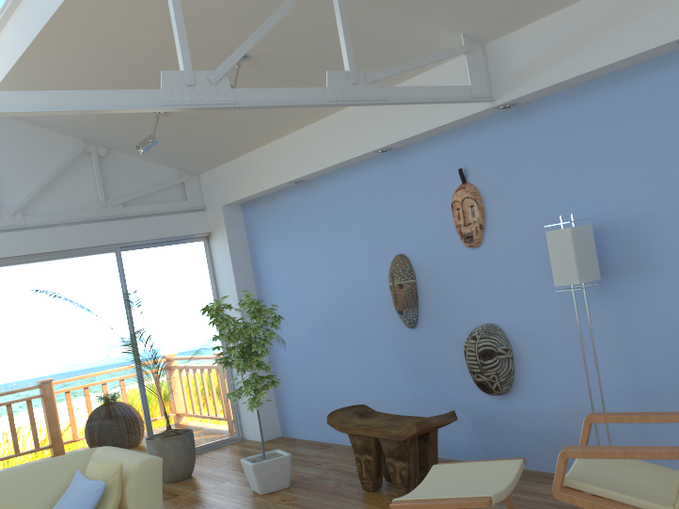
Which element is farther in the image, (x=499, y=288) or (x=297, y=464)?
(x=297, y=464)

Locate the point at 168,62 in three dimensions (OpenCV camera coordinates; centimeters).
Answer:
(-112, -126, 562)

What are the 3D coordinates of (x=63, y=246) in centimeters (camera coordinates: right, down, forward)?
(-233, -6, 721)

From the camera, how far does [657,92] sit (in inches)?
160

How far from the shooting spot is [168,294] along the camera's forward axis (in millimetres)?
7791

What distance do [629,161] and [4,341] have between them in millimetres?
5143

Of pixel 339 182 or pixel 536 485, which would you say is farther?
pixel 339 182

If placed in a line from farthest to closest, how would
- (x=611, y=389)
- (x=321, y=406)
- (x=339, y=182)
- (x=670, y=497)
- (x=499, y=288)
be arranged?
(x=321, y=406)
(x=339, y=182)
(x=499, y=288)
(x=611, y=389)
(x=670, y=497)

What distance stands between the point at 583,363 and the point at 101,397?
14.4ft

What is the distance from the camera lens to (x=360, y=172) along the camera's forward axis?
621 centimetres

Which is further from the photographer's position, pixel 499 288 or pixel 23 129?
pixel 23 129

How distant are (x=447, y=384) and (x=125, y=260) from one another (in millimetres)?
3387

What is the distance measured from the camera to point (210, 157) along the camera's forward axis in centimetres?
744

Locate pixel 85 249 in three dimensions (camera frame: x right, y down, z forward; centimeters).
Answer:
(-219, -4, 734)

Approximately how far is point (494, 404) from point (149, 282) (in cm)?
369

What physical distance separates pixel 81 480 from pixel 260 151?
132 inches

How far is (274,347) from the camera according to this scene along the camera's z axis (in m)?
7.67

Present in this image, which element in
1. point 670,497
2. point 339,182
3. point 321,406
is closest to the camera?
point 670,497

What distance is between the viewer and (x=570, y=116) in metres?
4.53

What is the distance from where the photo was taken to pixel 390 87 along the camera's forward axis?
14.2 feet

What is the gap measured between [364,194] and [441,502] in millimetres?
3190

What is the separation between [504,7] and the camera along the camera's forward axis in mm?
4318

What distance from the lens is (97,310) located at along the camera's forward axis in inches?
290
